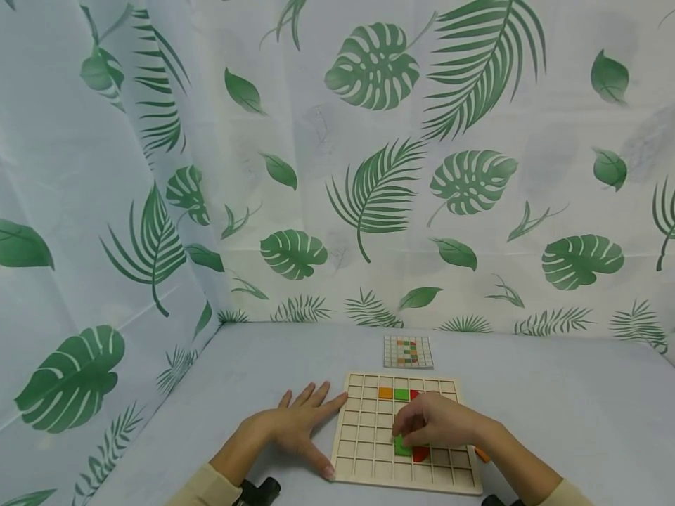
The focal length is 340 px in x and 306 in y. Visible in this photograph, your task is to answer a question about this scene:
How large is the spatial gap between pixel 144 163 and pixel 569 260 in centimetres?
75.3

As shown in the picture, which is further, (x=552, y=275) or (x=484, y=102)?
(x=552, y=275)

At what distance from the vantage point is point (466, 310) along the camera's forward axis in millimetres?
771

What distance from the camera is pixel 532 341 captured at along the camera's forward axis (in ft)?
2.48

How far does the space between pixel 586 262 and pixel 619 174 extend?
0.631 ft

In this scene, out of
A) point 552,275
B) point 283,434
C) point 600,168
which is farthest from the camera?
point 552,275

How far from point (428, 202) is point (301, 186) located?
25.0 centimetres

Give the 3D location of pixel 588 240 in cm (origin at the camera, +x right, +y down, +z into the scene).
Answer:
(47.8, -2.7, 62.0)

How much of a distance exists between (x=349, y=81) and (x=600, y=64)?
0.38 meters

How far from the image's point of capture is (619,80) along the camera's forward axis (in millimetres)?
490

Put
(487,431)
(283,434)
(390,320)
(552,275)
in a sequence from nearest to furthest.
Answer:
(487,431)
(283,434)
(552,275)
(390,320)

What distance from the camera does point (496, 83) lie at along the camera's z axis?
1.714ft

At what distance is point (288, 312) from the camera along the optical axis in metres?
0.86

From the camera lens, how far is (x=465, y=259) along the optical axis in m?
0.69

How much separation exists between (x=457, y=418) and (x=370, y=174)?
0.46 meters

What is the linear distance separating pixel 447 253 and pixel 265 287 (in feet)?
1.39

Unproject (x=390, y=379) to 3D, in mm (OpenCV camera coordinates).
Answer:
(107, 281, 673)

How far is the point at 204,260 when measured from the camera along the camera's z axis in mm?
710

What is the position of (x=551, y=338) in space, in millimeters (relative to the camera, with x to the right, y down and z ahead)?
(505, 224, 772)

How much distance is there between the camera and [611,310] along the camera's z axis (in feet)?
2.31

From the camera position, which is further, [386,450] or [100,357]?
[386,450]

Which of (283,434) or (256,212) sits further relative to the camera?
(256,212)

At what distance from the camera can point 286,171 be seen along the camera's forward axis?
660 millimetres
